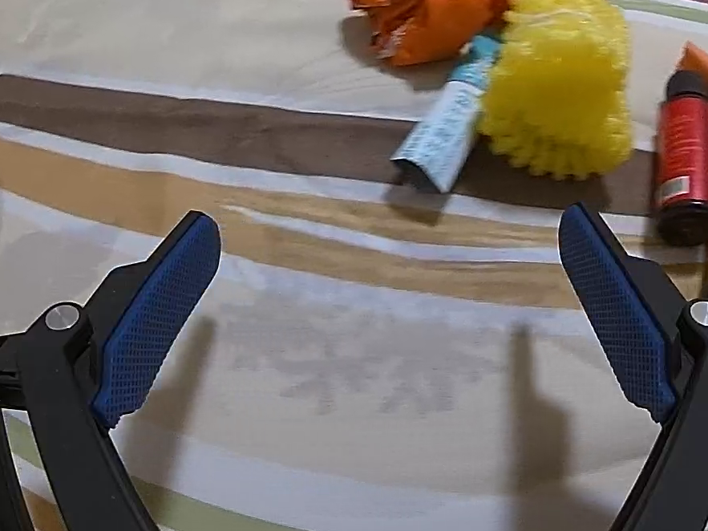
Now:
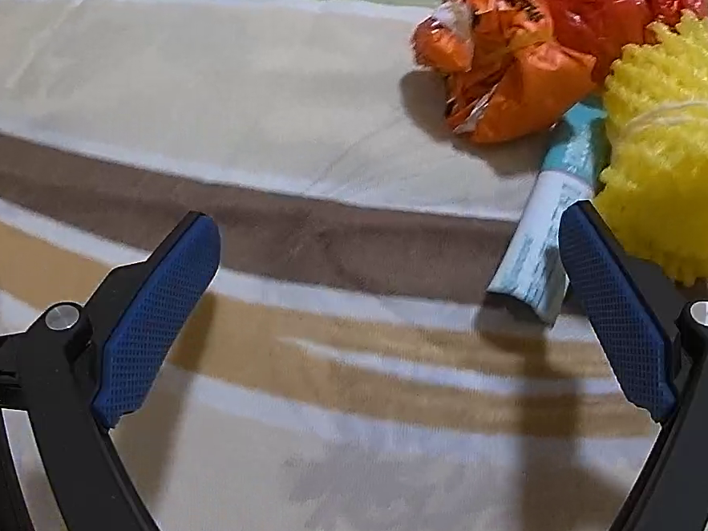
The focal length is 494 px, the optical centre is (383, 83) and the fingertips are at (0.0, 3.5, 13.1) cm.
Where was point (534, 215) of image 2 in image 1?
[434, 111]
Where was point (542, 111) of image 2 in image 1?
[444, 32]
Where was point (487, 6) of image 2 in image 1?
out of view
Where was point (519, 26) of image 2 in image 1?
out of view
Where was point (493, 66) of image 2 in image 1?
[408, 2]
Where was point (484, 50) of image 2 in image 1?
out of view
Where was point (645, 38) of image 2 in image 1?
out of view
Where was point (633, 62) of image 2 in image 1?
out of view
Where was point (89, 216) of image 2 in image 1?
[81, 128]
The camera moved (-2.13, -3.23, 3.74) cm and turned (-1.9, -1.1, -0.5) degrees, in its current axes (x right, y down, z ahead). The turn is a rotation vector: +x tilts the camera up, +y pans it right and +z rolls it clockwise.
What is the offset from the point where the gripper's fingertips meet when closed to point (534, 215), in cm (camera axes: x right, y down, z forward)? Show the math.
Match in image 1: (434, 111)
Lens distortion: small
Corrected for the turn = (434, 111) rotated by (1.9, 1.1, 0.5) degrees = (443, 95)
Disparity in y = 95 - 215 = -120 px
Pixels from centre = 95 - 83 = 12 px
Depth = (focal length × move down - pixels from centre × move ahead) / disparity = (494 × (-3.23) - 12 × 3.74) / (-120) = (-1595.62 - 44.88) / (-120) = -1640.5 / (-120) = 13.7 cm
Right of the camera ≈ 4.4 cm
Down from the camera ≈ 3.9 cm
From the fingertips = (right, down, depth) - fingertips = (4.4, 3.9, 13.7) - (0.0, 3.5, 13.1) = (4.4, 0.4, 0.6) cm
Between the fingers? maybe
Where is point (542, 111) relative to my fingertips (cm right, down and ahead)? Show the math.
Match in image 1: (444, 32)
Lens distortion: small
Corrected for the turn = (444, 32) rotated by (1.9, 1.1, 0.5) degrees = (454, 16)
Disparity in y = 16 - 111 = -95 px
Pixels from centre = 16 - 83 = -67 px
Depth = (focal length × move down - pixels from centre × move ahead) / disparity = (494 × (-3.23) - (-67) × 3.74) / (-95) = (-1595.62 - (-250.58)) / (-95) = -1345.04 / (-95) = 14.2 cm
Right of the camera = (x - centre x) × depth / focal length = (542 - 383) × 14.2 / 494 = 4.6 cm
Down from the camera = (y - centre y) × depth / focal length = (111 - 83) × 14.2 / 494 = 0.8 cm
From the fingertips = (right, down, depth) - fingertips = (4.6, 0.8, 14.2) - (0.0, 3.5, 13.1) = (4.6, -2.7, 1.1) cm
Between the fingers? no
